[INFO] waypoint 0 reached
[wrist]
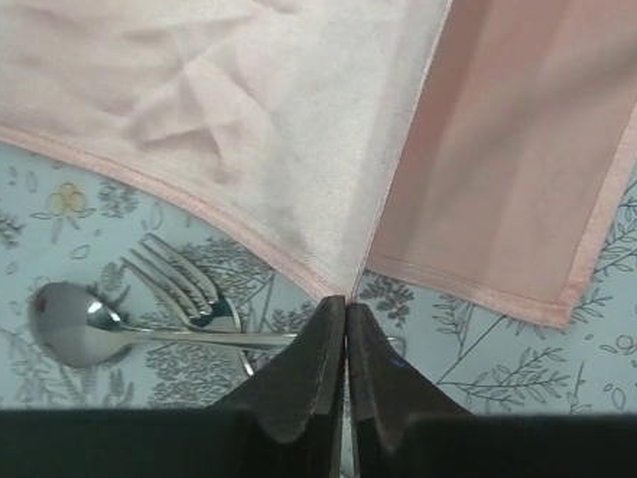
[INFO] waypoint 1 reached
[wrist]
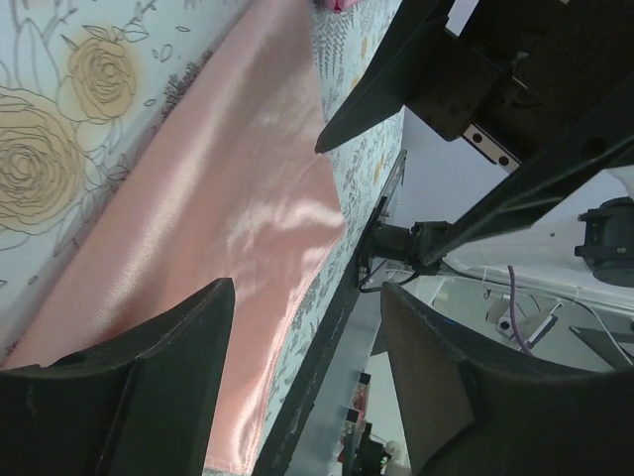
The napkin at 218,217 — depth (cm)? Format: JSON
{"answer_cm": 21.4}
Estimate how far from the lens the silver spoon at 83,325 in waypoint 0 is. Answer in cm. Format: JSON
{"answer_cm": 25.2}
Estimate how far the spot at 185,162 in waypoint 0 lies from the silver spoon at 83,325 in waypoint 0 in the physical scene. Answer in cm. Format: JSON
{"answer_cm": 8.6}
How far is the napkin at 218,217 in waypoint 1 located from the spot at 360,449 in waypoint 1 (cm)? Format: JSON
{"answer_cm": 112.4}
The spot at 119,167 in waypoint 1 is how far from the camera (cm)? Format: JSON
{"answer_cm": 14.7}
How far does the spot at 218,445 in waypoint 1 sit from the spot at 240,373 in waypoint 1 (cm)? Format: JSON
{"answer_cm": 4.8}
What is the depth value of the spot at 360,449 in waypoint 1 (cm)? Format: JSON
{"answer_cm": 112.9}
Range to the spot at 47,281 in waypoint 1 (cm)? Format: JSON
{"answer_cm": 12.8}
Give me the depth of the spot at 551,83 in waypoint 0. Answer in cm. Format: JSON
{"answer_cm": 20.9}
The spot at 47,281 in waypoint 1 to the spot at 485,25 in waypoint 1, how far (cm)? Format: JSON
{"answer_cm": 22.9}
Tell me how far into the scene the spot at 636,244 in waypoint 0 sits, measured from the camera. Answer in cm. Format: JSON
{"answer_cm": 21.1}
